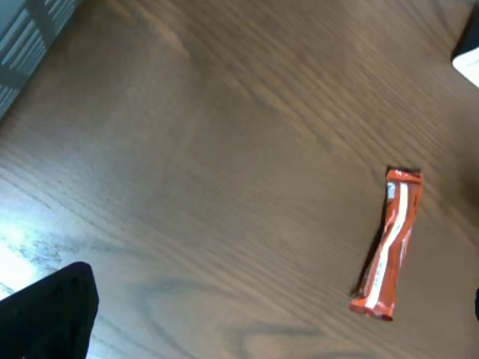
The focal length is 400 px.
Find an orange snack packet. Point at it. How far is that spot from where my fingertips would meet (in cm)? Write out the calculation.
Where the fingertips would meet: pixel (280, 286), depth: about 9.5 cm
Orange snack packet: pixel (375, 300), depth: about 45.5 cm
Forward = object depth - fingertip depth = 45.5 - 9.5 = 36.0 cm
Right of the fingertips: about 10.4 cm
Down from the fingertips: about 14.3 cm
Total distance = sqrt(forward^2 + right^2 + down^2) = sqrt(36.0^2 + 10.4^2 + 14.3^2) = 40.1 cm
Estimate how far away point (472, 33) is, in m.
0.508
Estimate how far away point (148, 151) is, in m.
0.381
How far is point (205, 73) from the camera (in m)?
0.399
